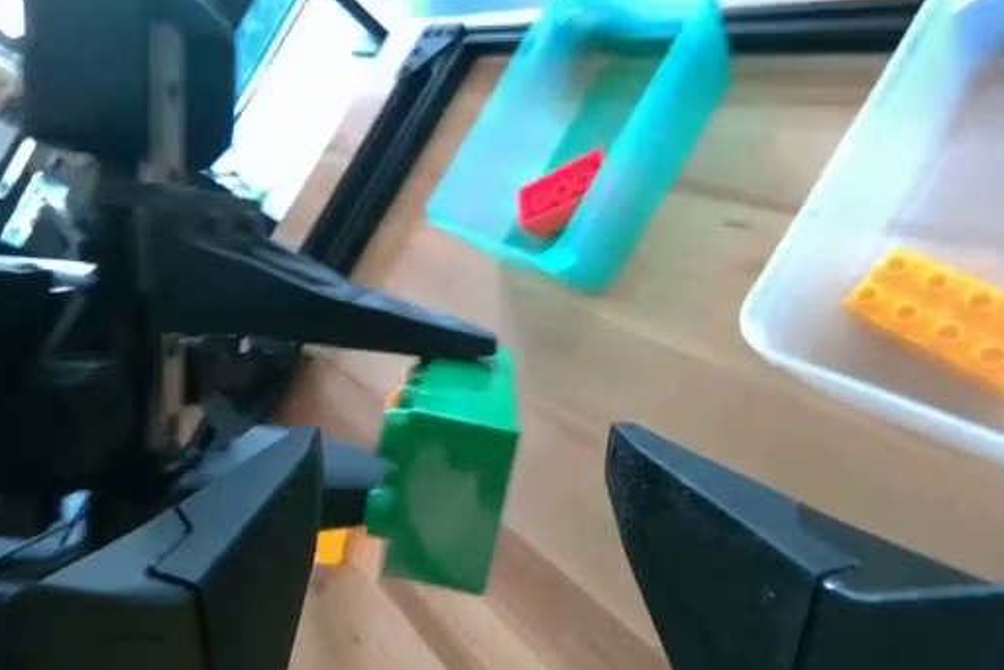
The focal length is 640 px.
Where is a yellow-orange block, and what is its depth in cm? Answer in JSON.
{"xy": [959, 319], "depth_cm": 24.5}
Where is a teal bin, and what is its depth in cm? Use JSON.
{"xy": [615, 81], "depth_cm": 45.1}
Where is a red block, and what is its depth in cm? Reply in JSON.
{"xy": [549, 199], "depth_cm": 41.9}
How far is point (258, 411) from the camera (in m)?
0.583
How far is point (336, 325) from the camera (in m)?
0.160
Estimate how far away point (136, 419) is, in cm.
15.9
